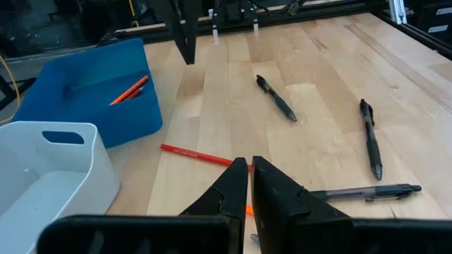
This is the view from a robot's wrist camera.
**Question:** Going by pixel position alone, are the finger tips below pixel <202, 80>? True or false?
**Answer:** true

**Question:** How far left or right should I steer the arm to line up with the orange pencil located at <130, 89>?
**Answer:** left: 18.9 centimetres

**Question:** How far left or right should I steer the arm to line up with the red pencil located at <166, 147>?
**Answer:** left: 9.1 centimetres

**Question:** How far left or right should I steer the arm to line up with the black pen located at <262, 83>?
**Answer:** right: 5.0 centimetres

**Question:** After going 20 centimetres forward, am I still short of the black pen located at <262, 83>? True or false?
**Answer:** true

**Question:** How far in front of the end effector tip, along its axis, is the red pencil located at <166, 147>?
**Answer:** 20.2 centimetres

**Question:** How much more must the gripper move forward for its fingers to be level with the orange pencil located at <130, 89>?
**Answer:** 35.2 centimetres

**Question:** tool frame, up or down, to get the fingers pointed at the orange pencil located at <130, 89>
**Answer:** down

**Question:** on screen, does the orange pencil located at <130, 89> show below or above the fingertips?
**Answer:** above

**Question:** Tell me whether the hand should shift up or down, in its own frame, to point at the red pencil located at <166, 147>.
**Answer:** down

